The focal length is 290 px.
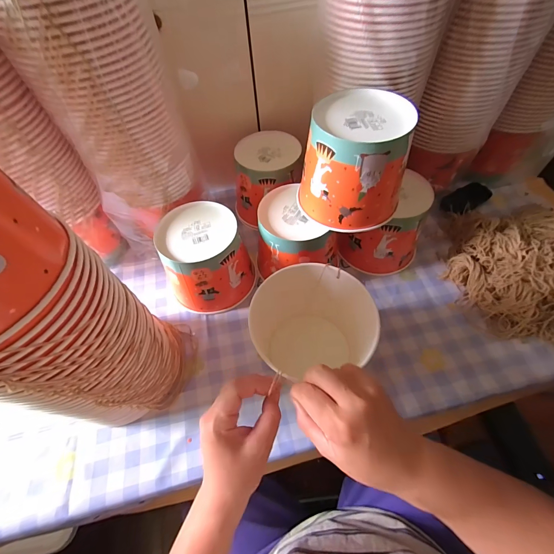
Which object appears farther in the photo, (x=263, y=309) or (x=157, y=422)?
(x=157, y=422)

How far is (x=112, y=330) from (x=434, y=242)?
1.937 ft

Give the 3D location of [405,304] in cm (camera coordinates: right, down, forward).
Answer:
(23.1, 5.0, 51.5)

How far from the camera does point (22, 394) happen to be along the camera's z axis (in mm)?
247

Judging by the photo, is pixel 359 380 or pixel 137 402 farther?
pixel 137 402

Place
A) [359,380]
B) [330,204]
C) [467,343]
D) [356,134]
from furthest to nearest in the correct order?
[467,343], [330,204], [356,134], [359,380]

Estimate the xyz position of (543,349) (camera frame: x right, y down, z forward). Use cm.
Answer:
(42.3, 11.5, 45.3)

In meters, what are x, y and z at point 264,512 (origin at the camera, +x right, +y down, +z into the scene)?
(-0.021, 0.389, 0.471)

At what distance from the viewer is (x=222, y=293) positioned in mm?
488

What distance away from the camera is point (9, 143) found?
36.8 centimetres

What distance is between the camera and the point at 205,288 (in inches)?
18.39

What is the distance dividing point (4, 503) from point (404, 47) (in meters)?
0.799

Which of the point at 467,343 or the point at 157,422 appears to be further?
the point at 467,343

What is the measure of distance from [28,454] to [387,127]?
0.665 m

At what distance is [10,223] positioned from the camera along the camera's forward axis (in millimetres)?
197

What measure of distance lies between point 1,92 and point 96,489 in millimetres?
514

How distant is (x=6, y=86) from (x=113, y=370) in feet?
1.197

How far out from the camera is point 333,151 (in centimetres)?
35.3

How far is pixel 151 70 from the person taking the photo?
1.212 feet

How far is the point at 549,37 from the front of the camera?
18.09 inches

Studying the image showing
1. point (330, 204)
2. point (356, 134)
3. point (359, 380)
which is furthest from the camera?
point (330, 204)

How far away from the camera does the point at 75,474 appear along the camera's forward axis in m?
0.392

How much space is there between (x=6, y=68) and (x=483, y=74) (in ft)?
2.076
